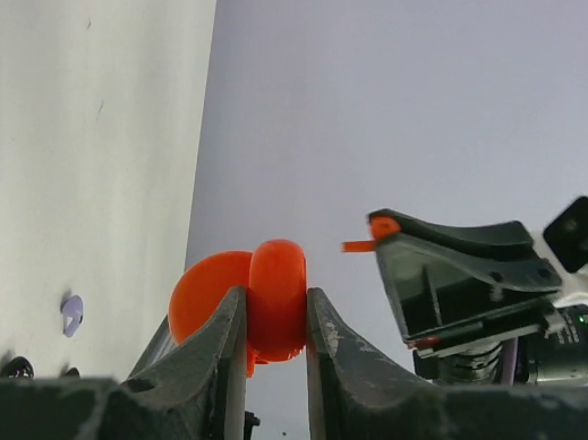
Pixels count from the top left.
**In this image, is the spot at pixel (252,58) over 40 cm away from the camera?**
Yes

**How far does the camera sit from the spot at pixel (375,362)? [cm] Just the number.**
8.3

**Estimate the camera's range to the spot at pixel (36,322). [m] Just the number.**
0.272

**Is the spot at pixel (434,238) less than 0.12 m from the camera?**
No

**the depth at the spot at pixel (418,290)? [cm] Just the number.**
26.6

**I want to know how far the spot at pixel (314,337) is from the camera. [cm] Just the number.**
9.8

